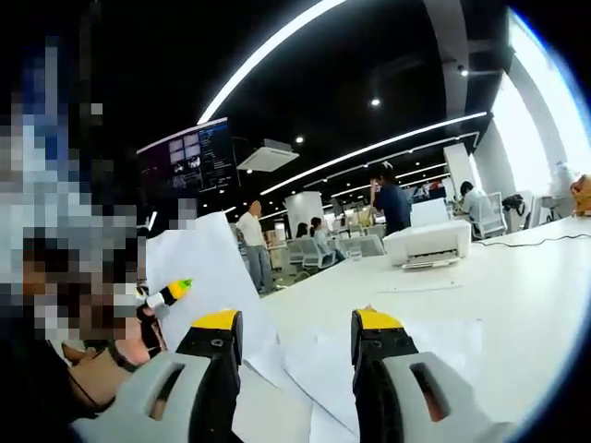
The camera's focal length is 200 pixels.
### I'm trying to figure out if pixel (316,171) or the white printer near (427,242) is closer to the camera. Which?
white printer near (427,242)

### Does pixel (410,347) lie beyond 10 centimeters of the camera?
nope

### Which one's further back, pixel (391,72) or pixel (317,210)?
pixel (317,210)

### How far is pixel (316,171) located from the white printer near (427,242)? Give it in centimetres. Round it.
467

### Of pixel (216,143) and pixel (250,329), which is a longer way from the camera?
pixel (216,143)

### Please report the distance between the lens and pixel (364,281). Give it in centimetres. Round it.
72

